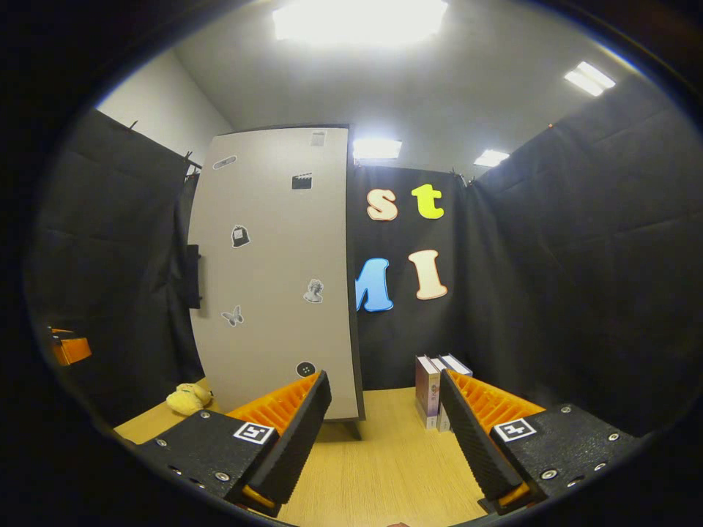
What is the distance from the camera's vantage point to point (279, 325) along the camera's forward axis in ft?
1.449

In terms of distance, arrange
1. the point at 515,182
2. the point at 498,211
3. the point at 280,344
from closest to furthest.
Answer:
the point at 280,344 → the point at 515,182 → the point at 498,211

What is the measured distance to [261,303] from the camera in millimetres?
441

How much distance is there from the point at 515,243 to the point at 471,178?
0.750 metres

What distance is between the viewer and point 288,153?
46.6 centimetres

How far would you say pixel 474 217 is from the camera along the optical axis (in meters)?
1.238

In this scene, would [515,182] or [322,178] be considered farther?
[515,182]

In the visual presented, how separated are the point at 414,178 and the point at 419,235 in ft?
1.614

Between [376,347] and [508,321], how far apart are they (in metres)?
0.654

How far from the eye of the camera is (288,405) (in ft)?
0.346

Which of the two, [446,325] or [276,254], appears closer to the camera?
[276,254]

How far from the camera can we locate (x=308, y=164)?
0.470 metres

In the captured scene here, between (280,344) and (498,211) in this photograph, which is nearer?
(280,344)

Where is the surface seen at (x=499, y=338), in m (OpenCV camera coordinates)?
(0.695, 0.409, 0.902)

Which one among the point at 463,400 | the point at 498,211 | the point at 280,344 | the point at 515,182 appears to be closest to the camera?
the point at 463,400

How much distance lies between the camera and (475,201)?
4.098 feet

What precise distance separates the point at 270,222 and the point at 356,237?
858 millimetres

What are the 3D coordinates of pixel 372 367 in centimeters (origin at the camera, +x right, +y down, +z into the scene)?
(8.9, 58.1, 104.8)

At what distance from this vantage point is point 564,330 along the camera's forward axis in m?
0.549

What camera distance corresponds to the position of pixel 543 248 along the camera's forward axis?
27.65 inches

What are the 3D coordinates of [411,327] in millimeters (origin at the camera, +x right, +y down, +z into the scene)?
(295, 368, 1115)

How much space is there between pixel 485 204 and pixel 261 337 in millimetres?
1305

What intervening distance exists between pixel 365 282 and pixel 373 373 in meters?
0.527
